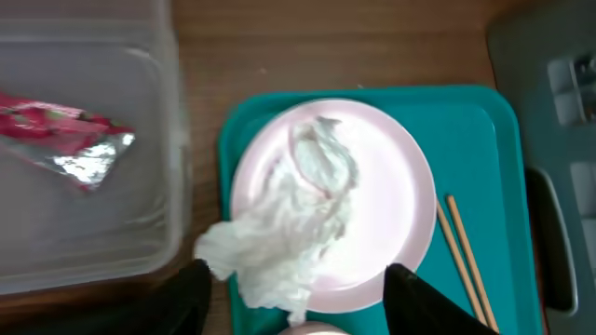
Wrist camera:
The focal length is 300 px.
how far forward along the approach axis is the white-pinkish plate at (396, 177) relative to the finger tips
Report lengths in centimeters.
18.7
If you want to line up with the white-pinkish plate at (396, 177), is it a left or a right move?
right
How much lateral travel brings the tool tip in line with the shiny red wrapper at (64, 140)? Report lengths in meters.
left by 0.178
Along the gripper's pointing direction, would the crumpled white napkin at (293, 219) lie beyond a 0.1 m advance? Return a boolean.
True
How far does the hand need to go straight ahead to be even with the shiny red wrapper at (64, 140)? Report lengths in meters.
0.143
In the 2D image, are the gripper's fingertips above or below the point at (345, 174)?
Below
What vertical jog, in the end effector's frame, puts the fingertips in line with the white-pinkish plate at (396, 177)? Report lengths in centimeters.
down by 6.3
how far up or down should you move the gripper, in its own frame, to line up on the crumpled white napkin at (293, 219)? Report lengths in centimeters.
down by 8.4
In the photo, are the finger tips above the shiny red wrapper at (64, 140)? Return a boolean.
False
